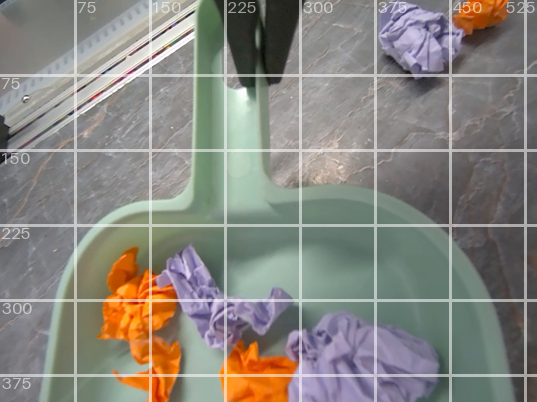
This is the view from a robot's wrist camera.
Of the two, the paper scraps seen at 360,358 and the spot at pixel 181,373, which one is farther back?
the spot at pixel 181,373
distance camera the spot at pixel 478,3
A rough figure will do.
127mm
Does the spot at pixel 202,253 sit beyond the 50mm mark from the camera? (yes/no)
yes
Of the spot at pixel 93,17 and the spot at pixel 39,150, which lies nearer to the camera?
the spot at pixel 39,150
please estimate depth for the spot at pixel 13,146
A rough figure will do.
230mm
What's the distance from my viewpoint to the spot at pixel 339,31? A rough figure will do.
169mm
